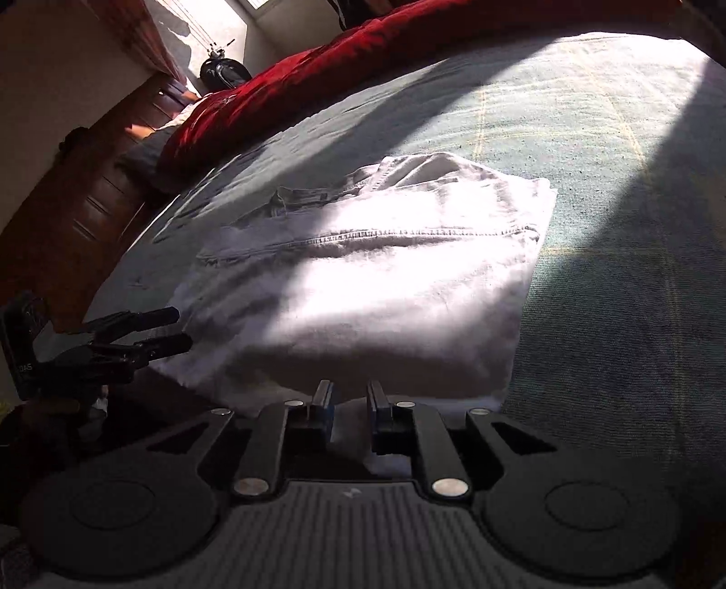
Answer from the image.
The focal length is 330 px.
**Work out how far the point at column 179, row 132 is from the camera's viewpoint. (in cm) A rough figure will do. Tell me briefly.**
The camera is separated from the point at column 179, row 132 by 117 cm.

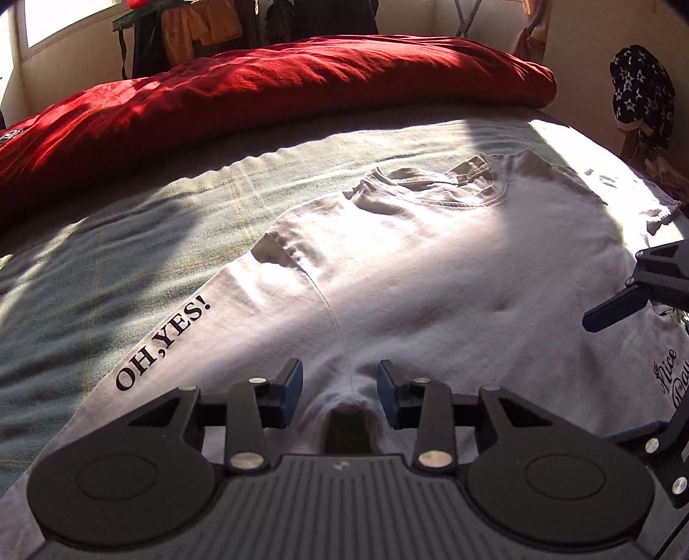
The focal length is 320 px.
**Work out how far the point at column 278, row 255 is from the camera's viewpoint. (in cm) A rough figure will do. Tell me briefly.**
The camera is separated from the point at column 278, row 255 by 26 cm.

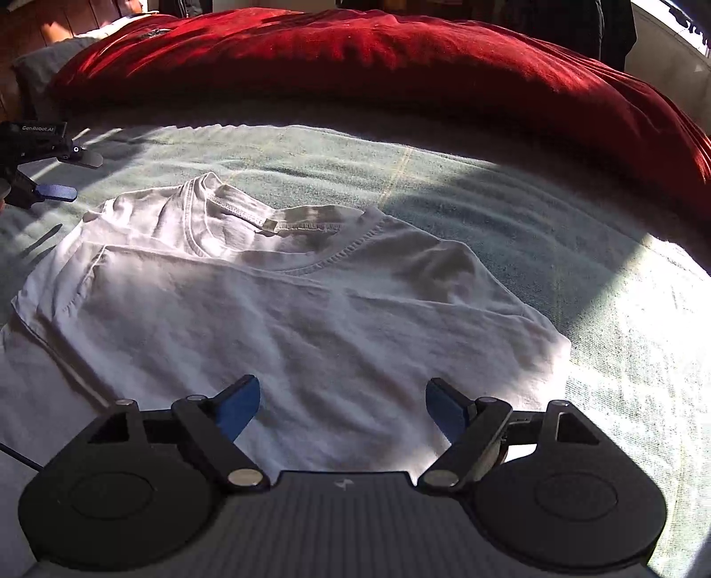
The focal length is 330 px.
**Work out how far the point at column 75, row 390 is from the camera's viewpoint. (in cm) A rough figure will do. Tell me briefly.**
The camera is separated from the point at column 75, row 390 by 18 cm.

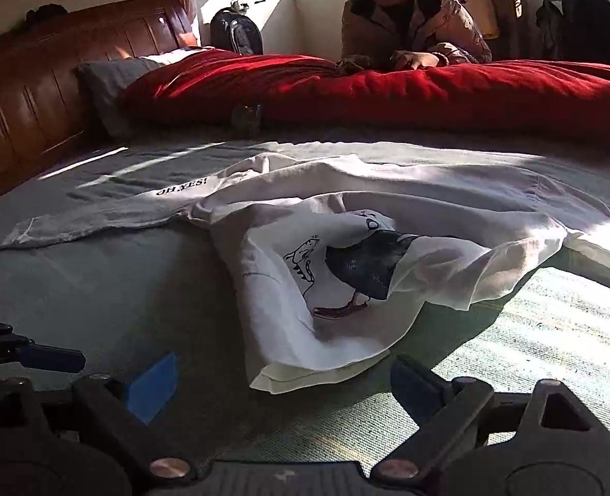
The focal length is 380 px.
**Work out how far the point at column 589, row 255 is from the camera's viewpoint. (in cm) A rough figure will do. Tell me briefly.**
The camera is separated from the point at column 589, row 255 by 29 cm.

